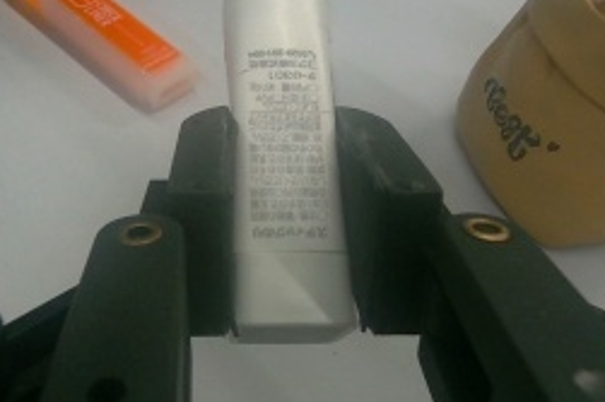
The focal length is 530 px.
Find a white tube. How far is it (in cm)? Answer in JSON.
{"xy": [292, 294], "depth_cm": 8.0}
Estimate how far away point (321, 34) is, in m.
0.096
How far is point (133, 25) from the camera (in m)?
0.220
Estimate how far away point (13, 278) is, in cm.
16.1
